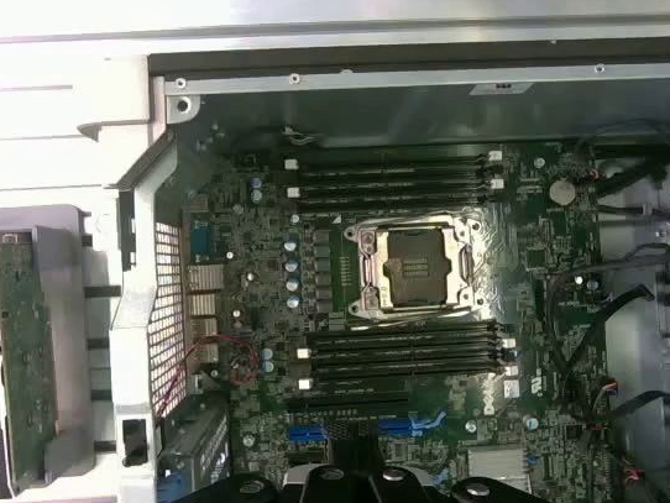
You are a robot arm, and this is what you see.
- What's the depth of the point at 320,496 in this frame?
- 0.096 meters
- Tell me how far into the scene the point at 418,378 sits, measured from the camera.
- 0.362 meters
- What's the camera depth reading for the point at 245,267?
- 0.359 meters
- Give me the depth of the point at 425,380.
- 0.362 meters
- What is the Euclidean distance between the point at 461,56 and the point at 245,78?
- 0.096 meters
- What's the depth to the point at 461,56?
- 0.217 meters
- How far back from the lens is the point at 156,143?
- 0.215 meters
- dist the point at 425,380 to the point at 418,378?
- 0.006 meters
